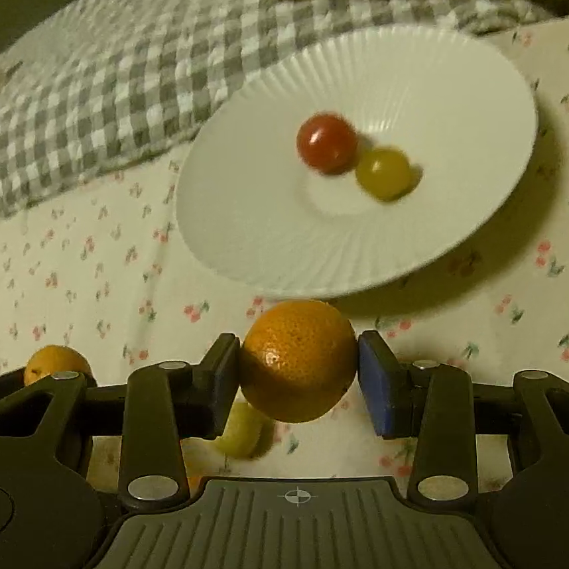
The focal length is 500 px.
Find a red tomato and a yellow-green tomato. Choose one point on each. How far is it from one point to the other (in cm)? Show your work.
Red tomato: pixel (327, 141), depth ≈ 28.5 cm
Yellow-green tomato: pixel (385, 172), depth ≈ 25.9 cm
Offset in the image plane ≈ 3.6 cm
Depth offset = 28.5 - 25.9 = 2.6 cm
Distance = √(offset in the image plane² + depth offset²) = √(3.6² + 2.6²) = 4.4 cm
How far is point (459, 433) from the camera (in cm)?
7.1
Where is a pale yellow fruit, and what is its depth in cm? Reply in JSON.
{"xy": [243, 430], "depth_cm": 20.7}
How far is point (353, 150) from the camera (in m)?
0.291
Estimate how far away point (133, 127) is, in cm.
39.4
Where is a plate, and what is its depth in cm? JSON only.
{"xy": [272, 244], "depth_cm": 26.3}
